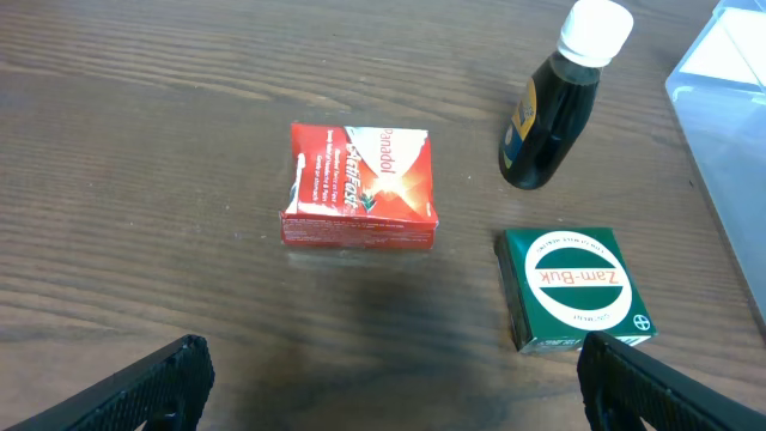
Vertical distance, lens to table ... 202 millimetres
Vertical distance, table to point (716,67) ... 41 millimetres
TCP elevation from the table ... 104 millimetres
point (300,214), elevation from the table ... 31 millimetres
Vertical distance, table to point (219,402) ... 0 millimetres
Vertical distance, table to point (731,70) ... 43 millimetres
